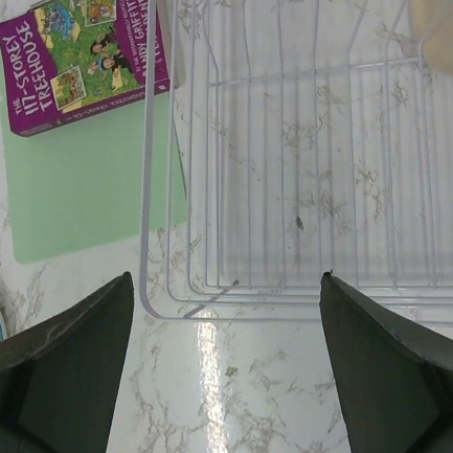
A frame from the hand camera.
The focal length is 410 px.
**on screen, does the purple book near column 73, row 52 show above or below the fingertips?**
Above

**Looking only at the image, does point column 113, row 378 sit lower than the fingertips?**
Yes

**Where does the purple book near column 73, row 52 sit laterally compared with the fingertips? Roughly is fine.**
Left: 17 cm

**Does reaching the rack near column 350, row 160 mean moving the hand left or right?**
Right

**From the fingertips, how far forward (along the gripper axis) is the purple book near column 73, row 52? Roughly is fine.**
35 cm

